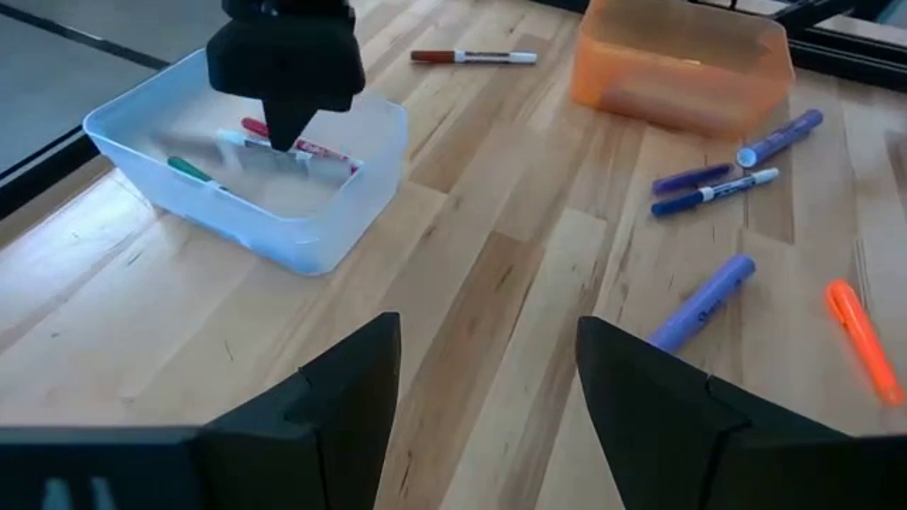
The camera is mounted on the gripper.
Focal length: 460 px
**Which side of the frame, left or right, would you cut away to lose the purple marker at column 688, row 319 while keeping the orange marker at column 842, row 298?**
left

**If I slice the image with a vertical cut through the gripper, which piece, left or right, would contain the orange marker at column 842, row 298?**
right

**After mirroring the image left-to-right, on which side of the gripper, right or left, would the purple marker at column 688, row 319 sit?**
left

